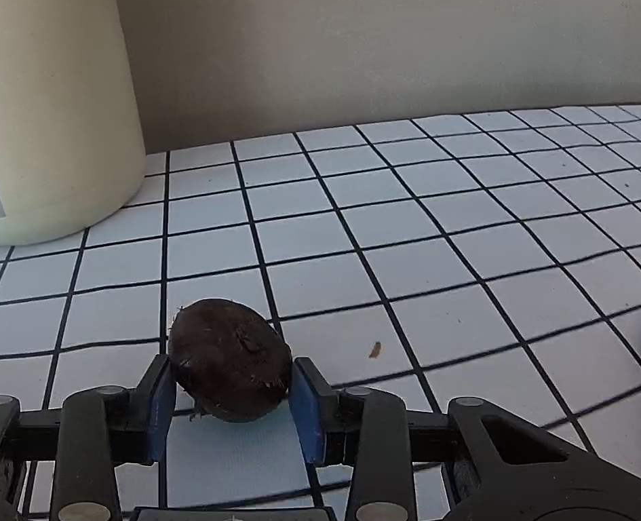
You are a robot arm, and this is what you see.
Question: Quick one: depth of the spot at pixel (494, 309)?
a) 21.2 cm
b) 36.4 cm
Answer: a) 21.2 cm

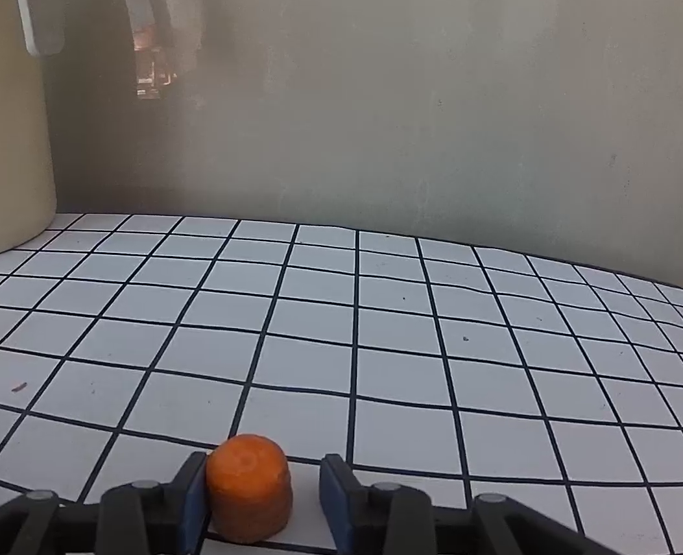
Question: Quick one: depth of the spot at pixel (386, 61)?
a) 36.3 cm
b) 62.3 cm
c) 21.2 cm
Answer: a) 36.3 cm

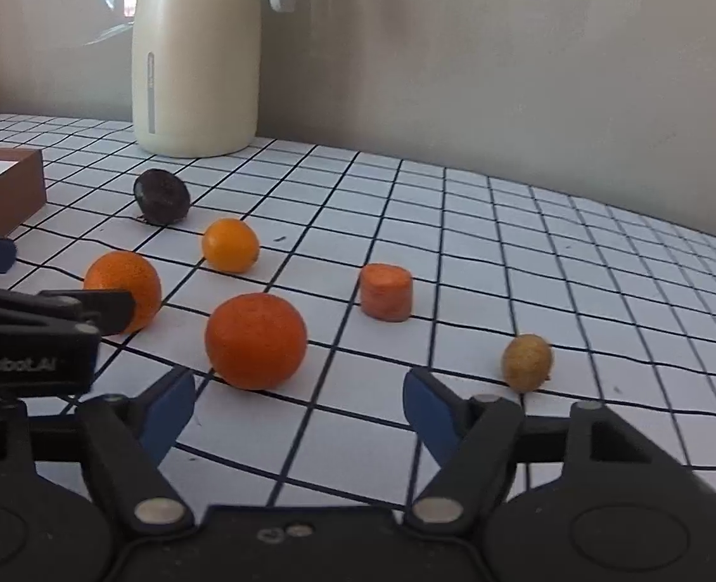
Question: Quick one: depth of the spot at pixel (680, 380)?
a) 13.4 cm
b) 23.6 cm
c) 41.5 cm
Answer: b) 23.6 cm

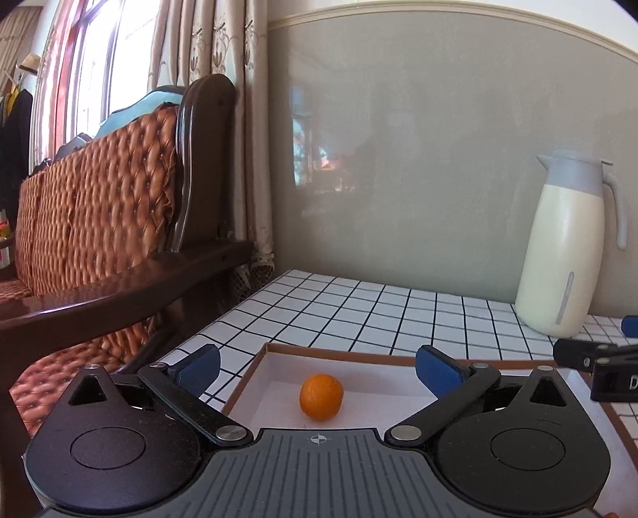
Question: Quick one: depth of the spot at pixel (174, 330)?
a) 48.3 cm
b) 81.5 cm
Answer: a) 48.3 cm

